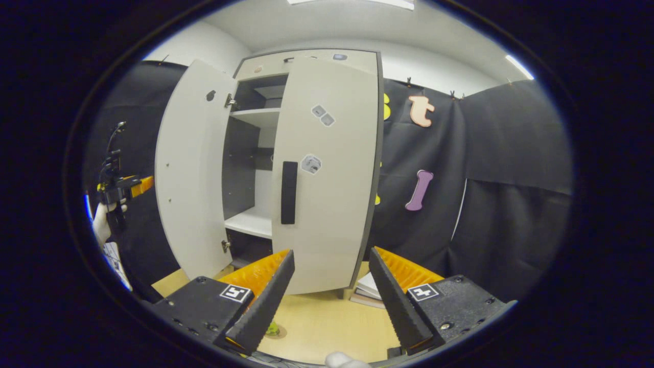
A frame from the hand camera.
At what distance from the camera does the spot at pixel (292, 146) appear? around 0.351 m
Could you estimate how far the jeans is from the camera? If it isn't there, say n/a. n/a
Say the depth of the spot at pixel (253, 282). around 0.082 m
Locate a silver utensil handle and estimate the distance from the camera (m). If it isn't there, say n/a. n/a
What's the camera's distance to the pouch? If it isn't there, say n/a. n/a
